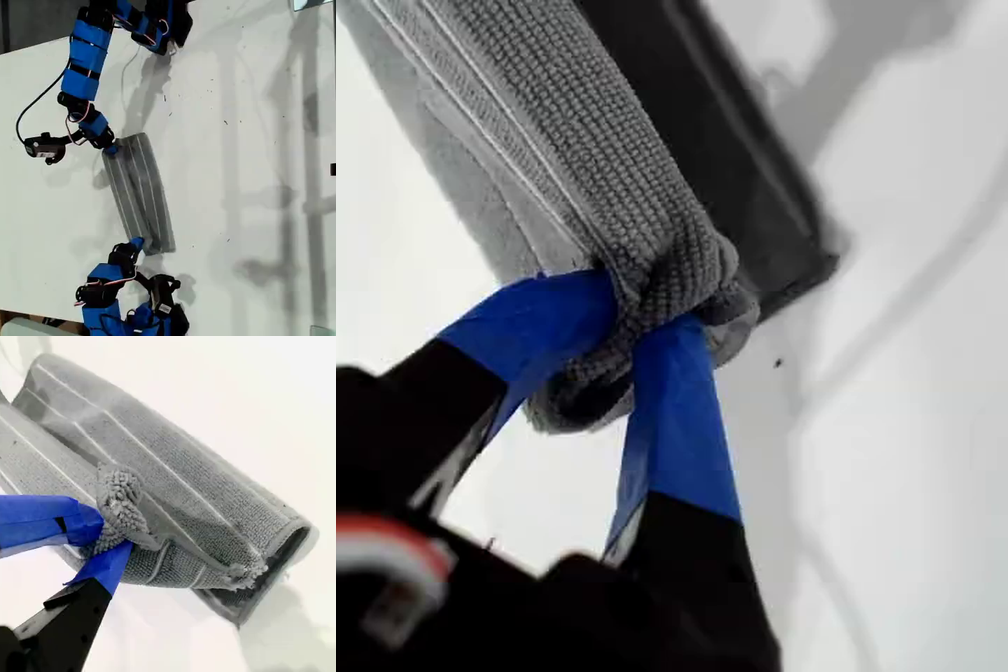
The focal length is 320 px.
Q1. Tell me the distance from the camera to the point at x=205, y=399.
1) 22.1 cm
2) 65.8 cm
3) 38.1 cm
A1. 1) 22.1 cm

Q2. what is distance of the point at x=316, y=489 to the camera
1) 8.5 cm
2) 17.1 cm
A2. 2) 17.1 cm

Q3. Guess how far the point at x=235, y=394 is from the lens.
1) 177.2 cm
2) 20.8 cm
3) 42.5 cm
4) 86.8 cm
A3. 2) 20.8 cm

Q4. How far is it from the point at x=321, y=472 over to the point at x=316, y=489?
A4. 0.9 cm.

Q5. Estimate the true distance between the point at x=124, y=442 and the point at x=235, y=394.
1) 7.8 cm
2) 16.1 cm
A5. 1) 7.8 cm

